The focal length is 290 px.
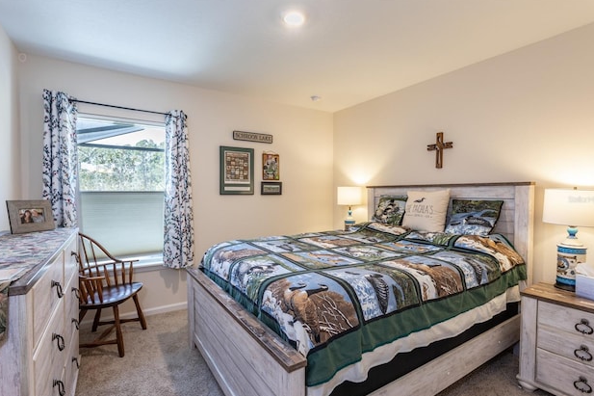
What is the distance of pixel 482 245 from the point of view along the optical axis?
224 cm

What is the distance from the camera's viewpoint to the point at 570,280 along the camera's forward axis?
201 cm

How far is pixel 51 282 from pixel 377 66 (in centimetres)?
294

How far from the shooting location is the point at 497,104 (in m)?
2.68

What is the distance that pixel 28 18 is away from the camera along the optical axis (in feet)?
6.70

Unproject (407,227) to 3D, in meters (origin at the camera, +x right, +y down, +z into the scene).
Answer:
(1.13, 0.30, 3.00)

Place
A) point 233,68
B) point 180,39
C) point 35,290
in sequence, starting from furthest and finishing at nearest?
point 233,68 → point 180,39 → point 35,290

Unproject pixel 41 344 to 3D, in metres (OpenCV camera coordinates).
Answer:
(-0.96, 0.55, 1.09)

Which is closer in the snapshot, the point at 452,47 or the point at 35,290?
the point at 35,290

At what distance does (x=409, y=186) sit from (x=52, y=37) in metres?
3.54

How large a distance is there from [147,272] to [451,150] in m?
3.44

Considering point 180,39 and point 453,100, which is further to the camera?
point 453,100

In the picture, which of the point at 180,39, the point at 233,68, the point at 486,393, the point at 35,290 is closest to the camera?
the point at 35,290

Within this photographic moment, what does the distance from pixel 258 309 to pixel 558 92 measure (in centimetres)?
278

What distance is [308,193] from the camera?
4295mm

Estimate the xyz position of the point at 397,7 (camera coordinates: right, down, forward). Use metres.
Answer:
(0.66, -1.26, 1.95)

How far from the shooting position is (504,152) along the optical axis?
104 inches

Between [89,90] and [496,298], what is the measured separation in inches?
153

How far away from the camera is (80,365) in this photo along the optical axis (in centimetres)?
216

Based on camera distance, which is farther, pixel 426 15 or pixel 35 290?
pixel 426 15

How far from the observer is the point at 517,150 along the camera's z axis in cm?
257

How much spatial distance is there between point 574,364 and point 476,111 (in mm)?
2121

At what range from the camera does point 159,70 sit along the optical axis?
2.92 meters
